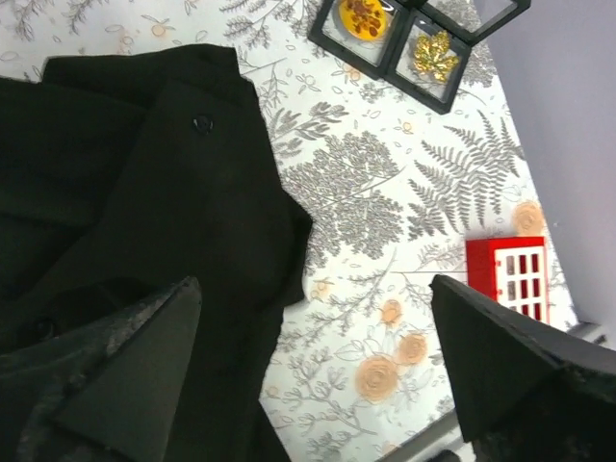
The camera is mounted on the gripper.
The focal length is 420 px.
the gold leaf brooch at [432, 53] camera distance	36.1 cm
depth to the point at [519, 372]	8.4 cm
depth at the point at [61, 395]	7.1 cm
